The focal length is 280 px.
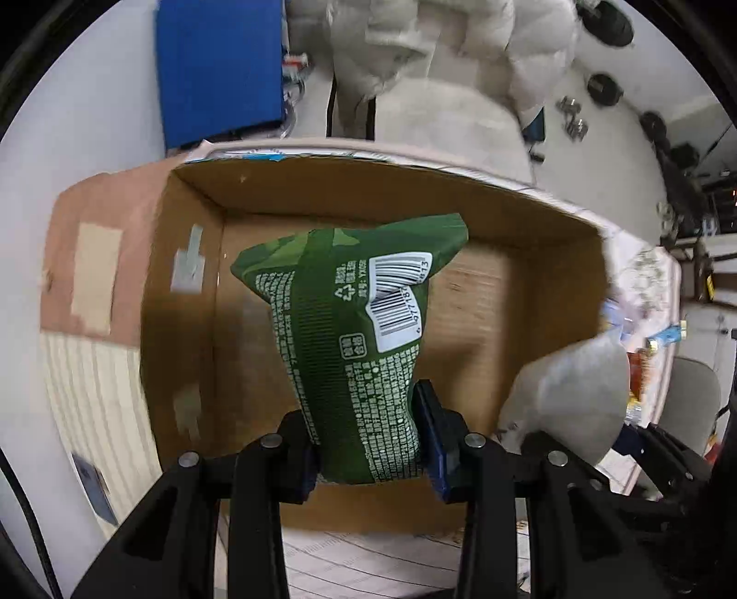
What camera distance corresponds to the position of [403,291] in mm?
78

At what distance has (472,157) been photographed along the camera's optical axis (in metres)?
0.574

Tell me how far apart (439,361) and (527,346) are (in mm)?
101

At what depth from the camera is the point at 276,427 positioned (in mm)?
252

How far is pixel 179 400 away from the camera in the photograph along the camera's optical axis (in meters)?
0.183

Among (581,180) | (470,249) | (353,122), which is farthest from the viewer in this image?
(581,180)

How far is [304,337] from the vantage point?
7.5 cm

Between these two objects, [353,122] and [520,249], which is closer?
[520,249]

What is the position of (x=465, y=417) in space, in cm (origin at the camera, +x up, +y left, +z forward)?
(-11.1, -9.9, 27.2)

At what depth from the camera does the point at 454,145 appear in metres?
0.568

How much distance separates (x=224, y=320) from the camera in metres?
0.241

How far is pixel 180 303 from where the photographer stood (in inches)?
7.25

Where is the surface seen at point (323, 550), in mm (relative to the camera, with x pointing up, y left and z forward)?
(-321, 64, 276)

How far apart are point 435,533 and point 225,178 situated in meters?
0.455

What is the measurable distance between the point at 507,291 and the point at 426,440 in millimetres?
225

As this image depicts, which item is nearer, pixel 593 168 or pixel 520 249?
pixel 520 249

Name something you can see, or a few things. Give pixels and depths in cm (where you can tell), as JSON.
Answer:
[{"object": "open cardboard box", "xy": [184, 286], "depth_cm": 18.5}, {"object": "white padded coat", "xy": [537, 57]}, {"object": "green snack bag", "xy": [354, 331], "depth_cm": 7.4}, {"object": "blue panel", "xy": [221, 68]}]

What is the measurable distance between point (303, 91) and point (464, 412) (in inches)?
28.96
